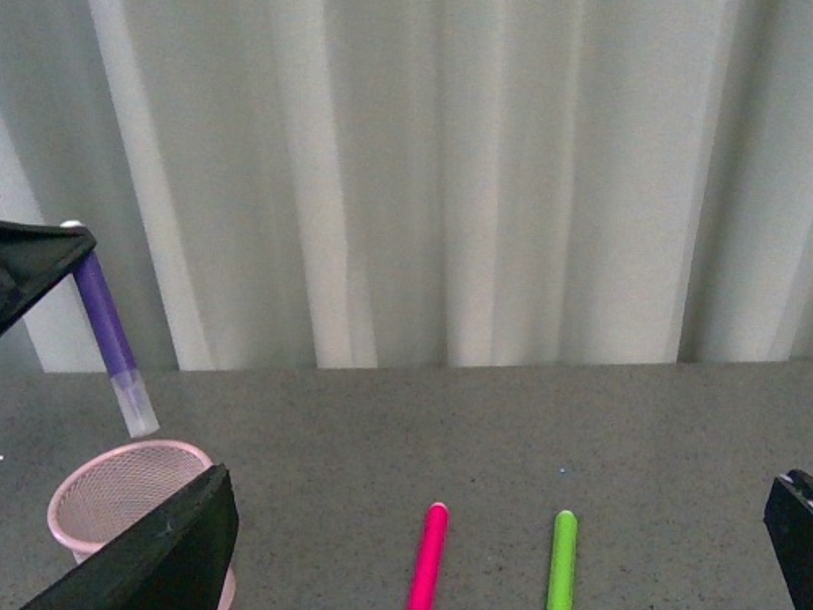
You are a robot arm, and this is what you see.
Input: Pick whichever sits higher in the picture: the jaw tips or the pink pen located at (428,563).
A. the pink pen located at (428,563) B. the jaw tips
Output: B. the jaw tips
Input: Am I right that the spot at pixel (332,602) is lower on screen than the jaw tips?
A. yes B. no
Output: A. yes
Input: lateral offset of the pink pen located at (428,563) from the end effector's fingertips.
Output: 0.6 in to the left.
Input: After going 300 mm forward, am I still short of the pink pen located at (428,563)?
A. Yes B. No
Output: B. No
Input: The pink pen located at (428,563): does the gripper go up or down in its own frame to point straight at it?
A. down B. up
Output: A. down
